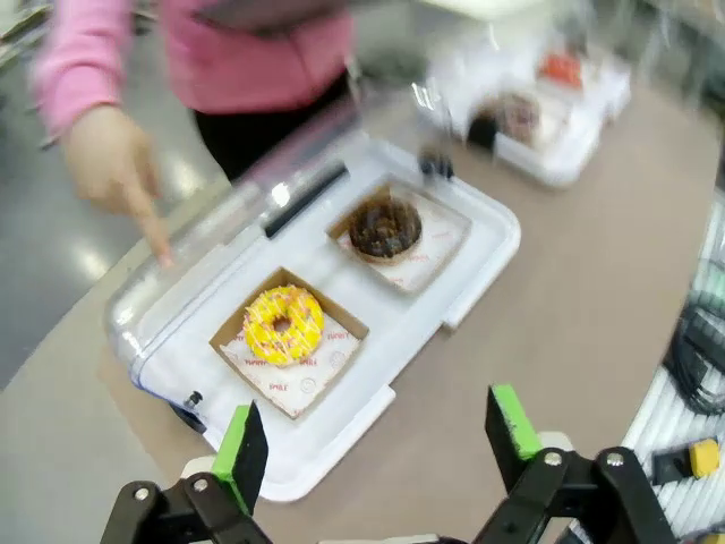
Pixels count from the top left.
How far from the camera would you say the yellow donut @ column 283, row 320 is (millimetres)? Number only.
477

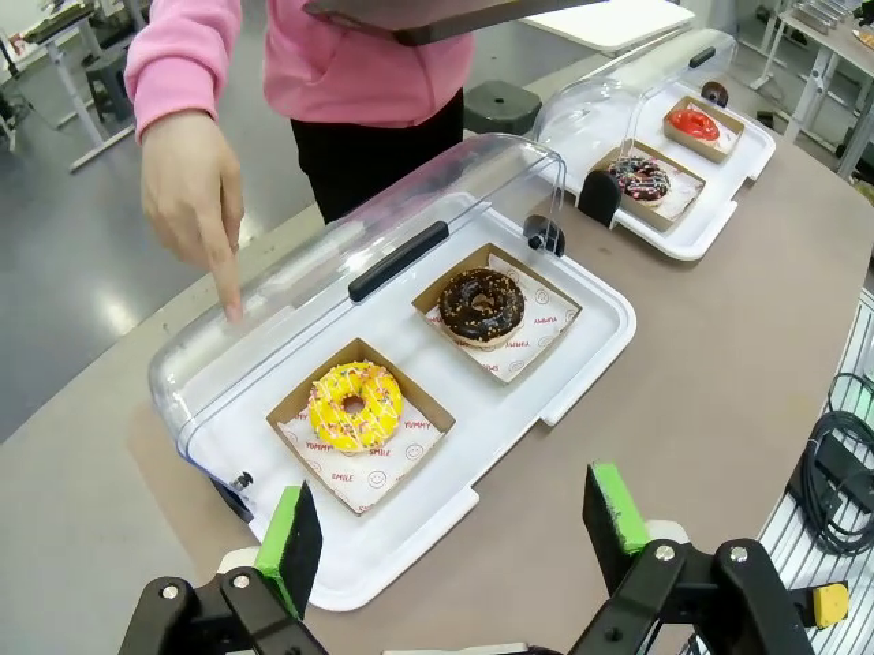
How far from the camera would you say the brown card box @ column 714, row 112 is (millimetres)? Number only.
757

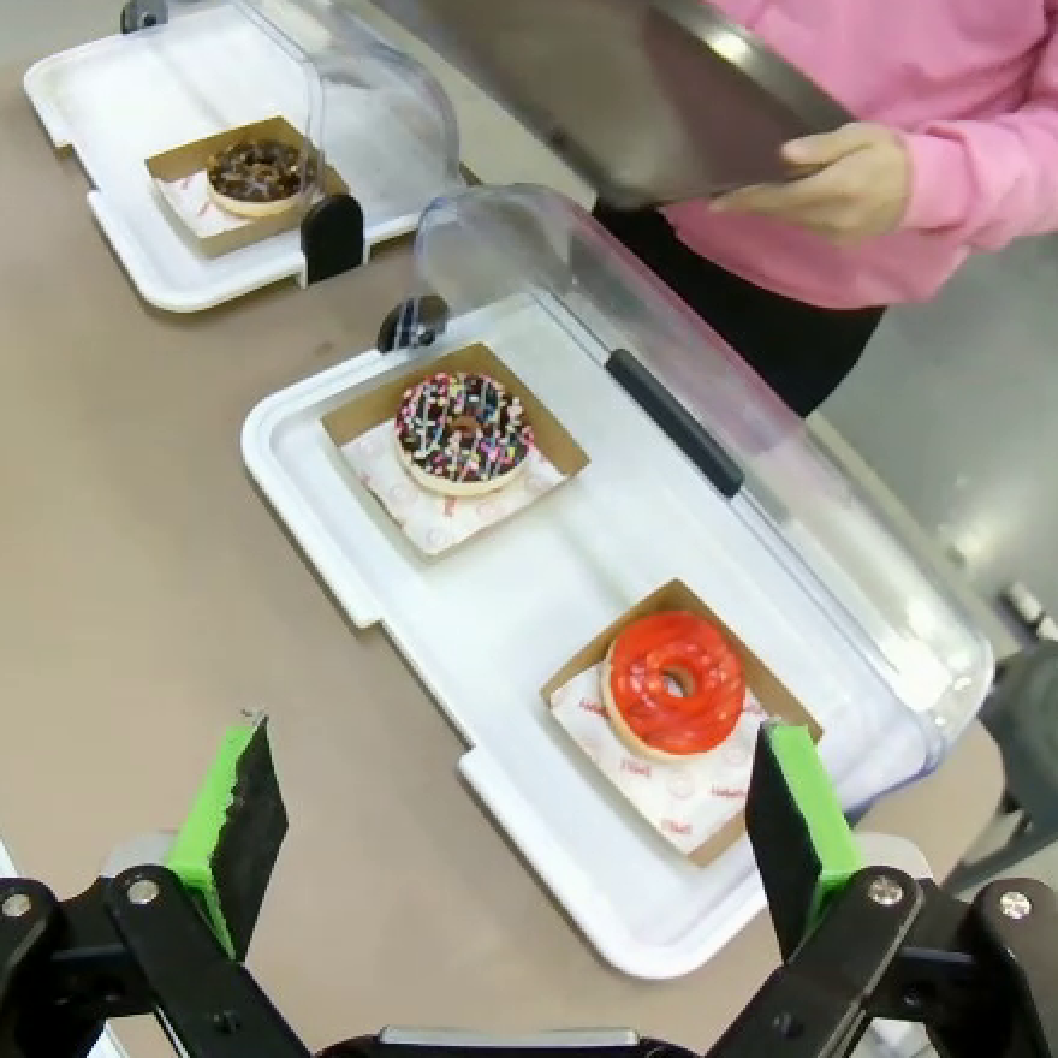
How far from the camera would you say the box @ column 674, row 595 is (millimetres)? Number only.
556

